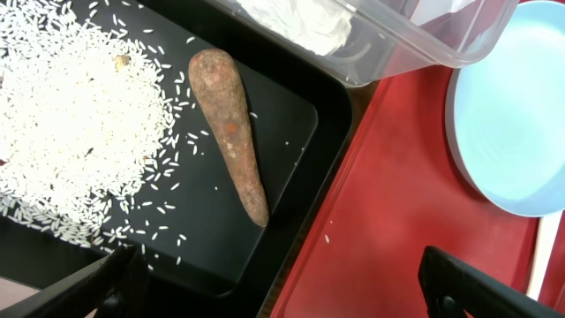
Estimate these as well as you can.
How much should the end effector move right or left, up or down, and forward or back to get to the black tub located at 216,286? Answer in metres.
left 0.049 m, down 0.107 m, forward 0.079 m
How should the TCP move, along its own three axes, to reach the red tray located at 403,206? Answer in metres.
right 0.104 m, down 0.071 m, forward 0.132 m
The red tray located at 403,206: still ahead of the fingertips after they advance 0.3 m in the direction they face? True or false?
false
